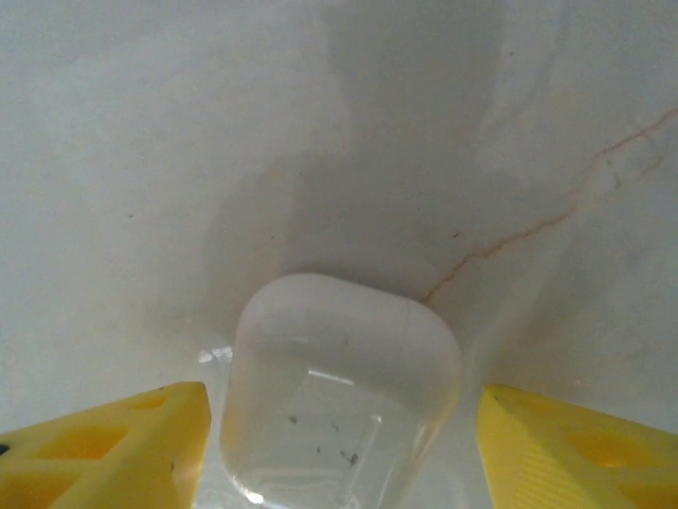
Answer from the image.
viewer distance to the white charging case at (339, 392) (inches) = 2.7
viewer distance to the surface at (81, 441) (inches) = 2.8
viewer distance to the surface at (452, 98) (inches) = 2.8
viewer distance to the surface at (142, 315) (inches) = 4.0
viewer distance to the surface at (60, 296) (inches) = 4.0
viewer distance to the surface at (648, 439) (inches) = 2.6
distance from camera to the surface at (111, 17) (inches) = 2.9
